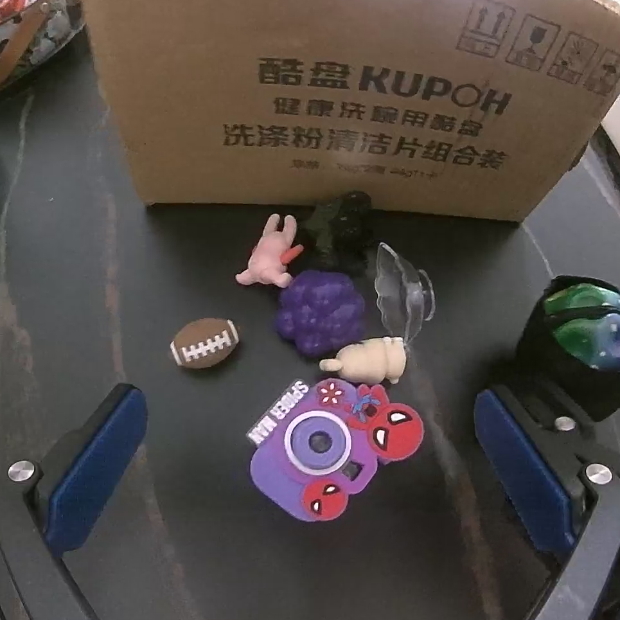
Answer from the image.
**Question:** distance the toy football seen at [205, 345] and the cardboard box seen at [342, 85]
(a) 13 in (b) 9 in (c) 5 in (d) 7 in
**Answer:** c

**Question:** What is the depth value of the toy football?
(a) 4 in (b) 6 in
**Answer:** b

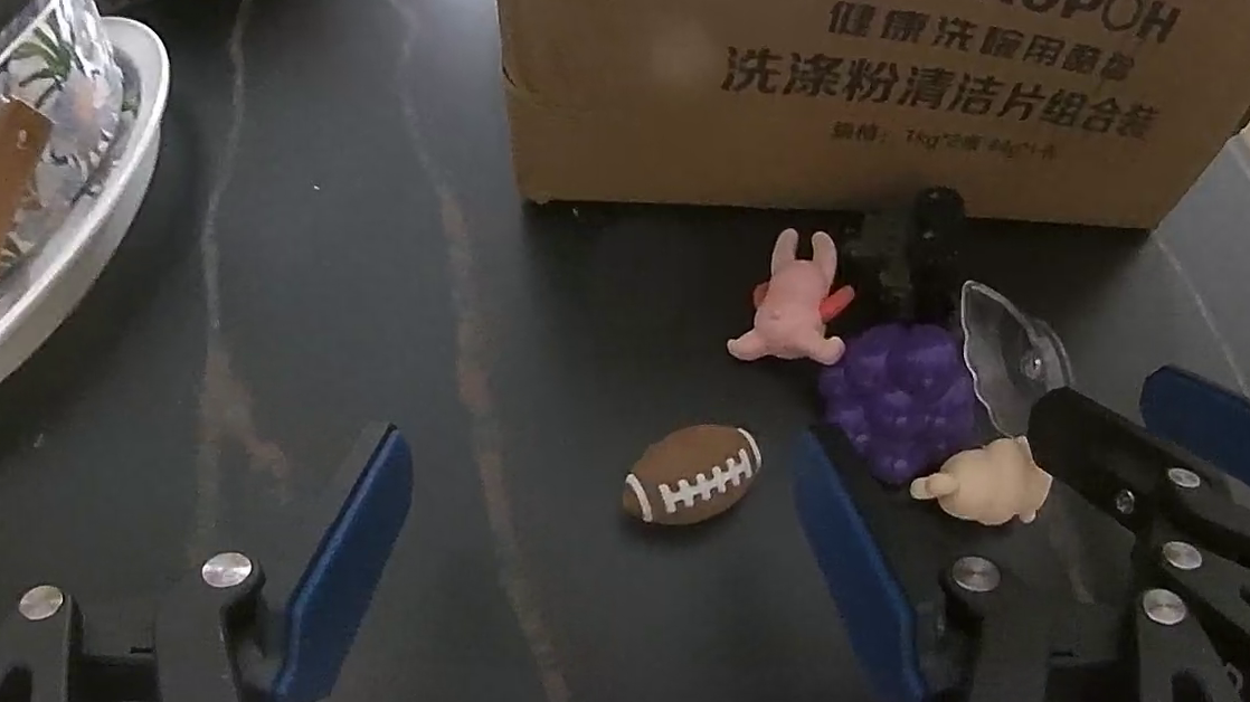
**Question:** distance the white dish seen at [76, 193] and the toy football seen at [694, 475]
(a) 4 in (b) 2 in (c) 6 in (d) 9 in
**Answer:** d

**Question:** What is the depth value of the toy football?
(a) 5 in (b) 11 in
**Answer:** a

